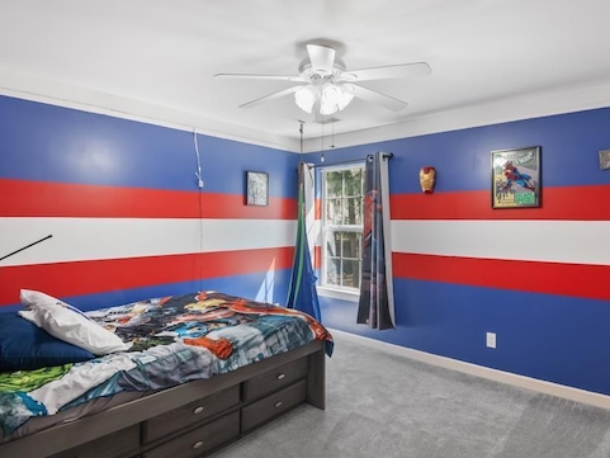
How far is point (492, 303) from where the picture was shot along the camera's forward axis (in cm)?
327

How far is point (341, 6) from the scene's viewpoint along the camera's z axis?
1815mm

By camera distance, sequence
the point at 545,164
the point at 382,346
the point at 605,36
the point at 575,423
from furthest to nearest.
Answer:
the point at 382,346 → the point at 545,164 → the point at 575,423 → the point at 605,36

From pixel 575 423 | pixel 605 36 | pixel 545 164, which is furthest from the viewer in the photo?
pixel 545 164

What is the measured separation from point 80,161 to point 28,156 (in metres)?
0.33

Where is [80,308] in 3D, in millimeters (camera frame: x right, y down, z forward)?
(-1698, 609, 3042)

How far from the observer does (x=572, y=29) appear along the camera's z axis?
1983 millimetres

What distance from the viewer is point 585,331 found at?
2.80 m

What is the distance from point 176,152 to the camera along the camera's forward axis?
3.65 metres

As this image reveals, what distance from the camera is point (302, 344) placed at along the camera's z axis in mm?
2681

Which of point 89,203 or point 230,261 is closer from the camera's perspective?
point 89,203

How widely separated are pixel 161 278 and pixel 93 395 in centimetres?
185

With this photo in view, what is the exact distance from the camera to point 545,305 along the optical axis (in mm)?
2986

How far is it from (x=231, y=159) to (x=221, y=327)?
6.76ft

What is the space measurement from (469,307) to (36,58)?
369 cm

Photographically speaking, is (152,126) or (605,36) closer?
(605,36)

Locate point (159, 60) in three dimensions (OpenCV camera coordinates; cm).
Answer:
(-90, -105, 250)

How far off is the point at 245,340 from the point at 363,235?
6.64ft

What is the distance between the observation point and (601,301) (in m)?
2.73

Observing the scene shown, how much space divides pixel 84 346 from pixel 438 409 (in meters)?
2.30

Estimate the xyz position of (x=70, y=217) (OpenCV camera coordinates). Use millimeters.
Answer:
(-1736, -82, 2991)

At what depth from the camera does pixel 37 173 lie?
111 inches

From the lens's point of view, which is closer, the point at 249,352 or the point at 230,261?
the point at 249,352
